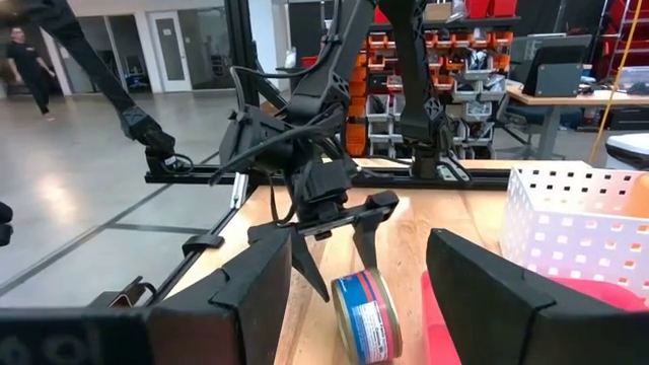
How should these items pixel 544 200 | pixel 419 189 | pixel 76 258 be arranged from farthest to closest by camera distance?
1. pixel 76 258
2. pixel 419 189
3. pixel 544 200

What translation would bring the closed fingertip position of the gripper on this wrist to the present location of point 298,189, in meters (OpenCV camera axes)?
(-0.040, -0.013, 0.244)

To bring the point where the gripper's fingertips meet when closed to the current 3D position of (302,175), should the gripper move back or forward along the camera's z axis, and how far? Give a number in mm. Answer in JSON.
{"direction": "forward", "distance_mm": 233}

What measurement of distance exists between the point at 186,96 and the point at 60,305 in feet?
14.34

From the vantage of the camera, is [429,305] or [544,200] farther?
[544,200]

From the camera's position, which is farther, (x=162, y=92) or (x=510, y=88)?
(x=162, y=92)

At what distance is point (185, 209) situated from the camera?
2523 millimetres

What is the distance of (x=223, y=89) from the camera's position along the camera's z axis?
535.7cm

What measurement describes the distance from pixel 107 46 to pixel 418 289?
20.019 feet

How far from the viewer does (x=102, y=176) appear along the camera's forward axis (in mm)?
3202

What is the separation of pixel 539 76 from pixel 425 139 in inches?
70.28

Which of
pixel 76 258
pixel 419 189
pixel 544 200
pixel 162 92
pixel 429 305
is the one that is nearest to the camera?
pixel 429 305

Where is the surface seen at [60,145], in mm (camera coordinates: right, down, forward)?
(-3494, -504, 4281)

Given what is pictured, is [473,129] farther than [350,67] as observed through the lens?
Yes

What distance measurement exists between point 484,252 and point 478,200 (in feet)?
1.94

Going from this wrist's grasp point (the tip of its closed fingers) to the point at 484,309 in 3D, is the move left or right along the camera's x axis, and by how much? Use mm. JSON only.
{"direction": "right", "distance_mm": 24}

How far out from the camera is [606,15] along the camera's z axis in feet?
11.52

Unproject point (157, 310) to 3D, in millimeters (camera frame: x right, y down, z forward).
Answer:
(-19, 14, 37)

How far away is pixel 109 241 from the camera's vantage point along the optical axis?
213.0cm

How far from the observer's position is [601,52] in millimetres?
3553

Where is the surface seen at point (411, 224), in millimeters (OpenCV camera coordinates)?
(143, 69, 554)

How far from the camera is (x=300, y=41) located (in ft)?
13.96

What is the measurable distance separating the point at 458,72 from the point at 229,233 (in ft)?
6.40

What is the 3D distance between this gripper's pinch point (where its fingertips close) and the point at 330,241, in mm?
413

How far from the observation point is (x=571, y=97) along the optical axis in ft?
6.39

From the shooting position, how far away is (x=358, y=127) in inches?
106.42

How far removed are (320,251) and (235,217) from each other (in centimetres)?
19.8
